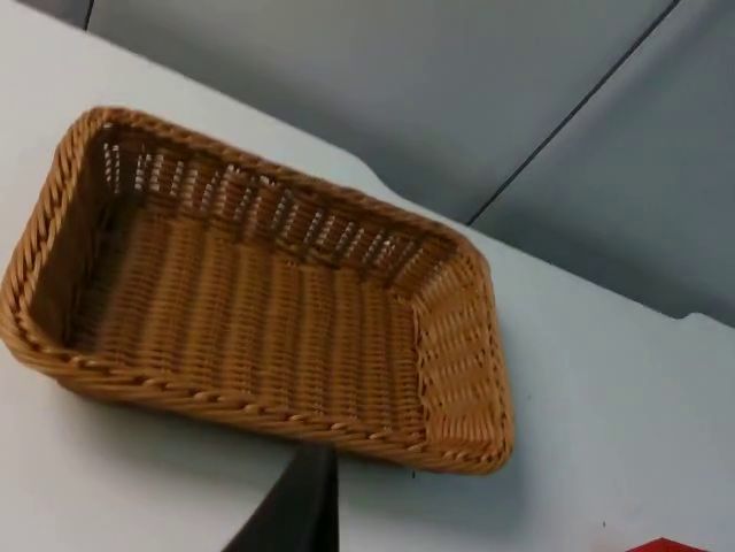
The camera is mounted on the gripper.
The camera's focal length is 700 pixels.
[INFO] distance the bare woven floor at pixel x=254, y=312 to the surface at x=173, y=21: 0.297 m
[INFO] Euclidean distance the surface at x=87, y=277 to the surface at x=114, y=179: 0.075 m
[INFO] the bare woven floor at pixel x=254, y=312 depth: 0.481 m
[INFO] the surface at x=182, y=77 depth: 0.598 m
[INFO] the surface at x=384, y=524 z-depth: 0.438 m
